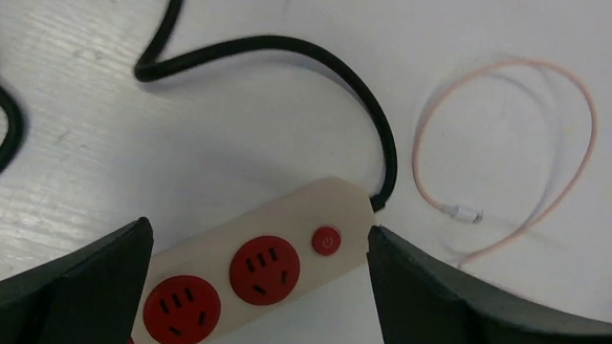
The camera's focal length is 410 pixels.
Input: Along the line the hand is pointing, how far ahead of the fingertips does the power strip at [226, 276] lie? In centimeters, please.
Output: Around 1.3 centimeters forward.
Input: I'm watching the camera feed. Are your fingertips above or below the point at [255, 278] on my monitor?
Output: In the frame, the fingertips are above the point at [255, 278].
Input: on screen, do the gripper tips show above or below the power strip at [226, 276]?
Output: In the photo, the gripper tips are above the power strip at [226, 276].
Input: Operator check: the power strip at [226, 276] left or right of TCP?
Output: I'd say left.
